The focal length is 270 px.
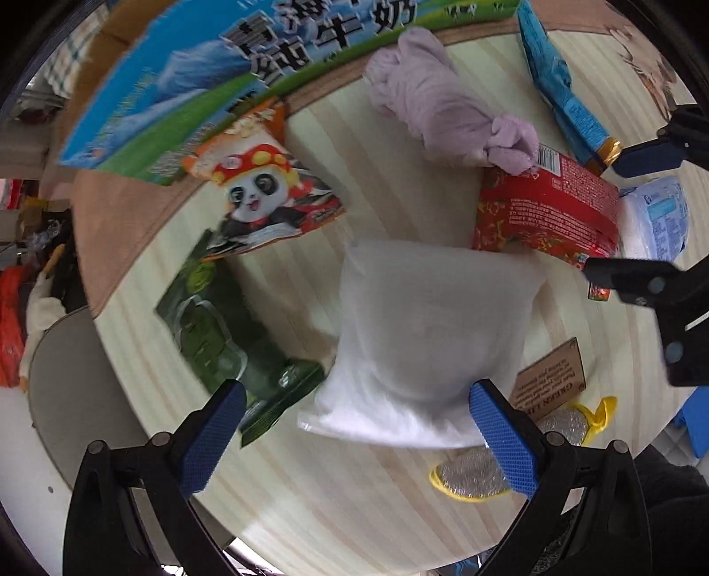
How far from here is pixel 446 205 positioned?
16.3 centimetres

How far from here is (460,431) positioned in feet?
0.388

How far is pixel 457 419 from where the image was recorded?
119 millimetres

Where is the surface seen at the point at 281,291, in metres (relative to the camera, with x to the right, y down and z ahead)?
(-0.054, -0.007, 0.190)

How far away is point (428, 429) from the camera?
0.392 feet

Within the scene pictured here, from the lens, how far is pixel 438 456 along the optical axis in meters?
0.191

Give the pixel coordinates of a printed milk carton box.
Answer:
(186, 84)

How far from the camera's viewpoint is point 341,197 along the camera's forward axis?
173 millimetres

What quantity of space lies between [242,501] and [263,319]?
24.0cm

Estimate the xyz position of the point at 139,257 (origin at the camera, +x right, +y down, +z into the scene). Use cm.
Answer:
(-22.4, -4.5, 21.1)

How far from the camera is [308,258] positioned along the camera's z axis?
183mm

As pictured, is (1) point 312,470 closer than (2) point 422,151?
No

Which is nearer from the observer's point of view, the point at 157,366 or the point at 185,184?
the point at 185,184

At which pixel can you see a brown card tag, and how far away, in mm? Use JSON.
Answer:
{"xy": [552, 375], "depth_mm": 165}

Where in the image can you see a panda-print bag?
[266,191]

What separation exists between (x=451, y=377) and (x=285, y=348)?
0.402 feet

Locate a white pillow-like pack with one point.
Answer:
(426, 337)

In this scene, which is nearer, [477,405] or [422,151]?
[477,405]

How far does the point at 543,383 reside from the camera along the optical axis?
0.167 metres

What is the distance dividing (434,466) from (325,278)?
0.585 ft

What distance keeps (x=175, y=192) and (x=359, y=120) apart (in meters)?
0.170

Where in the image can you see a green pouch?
(213, 328)
